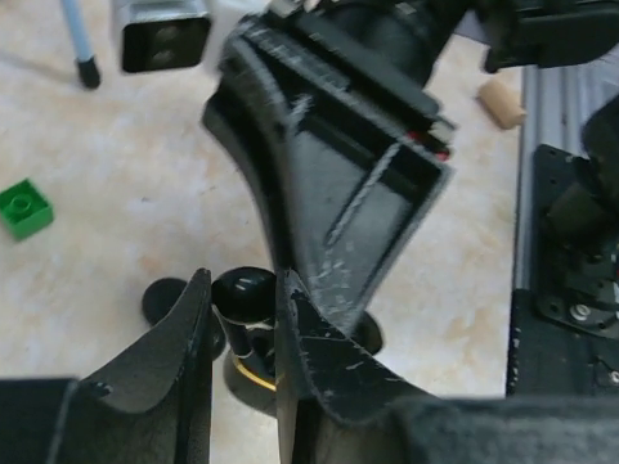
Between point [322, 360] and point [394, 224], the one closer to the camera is point [322, 360].
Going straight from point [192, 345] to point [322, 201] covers 125 mm.
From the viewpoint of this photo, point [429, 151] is 222 mm away.
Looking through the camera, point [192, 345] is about 94 mm away.
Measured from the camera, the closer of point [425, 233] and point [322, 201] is point [322, 201].
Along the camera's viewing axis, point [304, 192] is 211 mm out.
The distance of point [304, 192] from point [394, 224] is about 37 mm.
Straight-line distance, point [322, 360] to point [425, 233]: 411 mm.
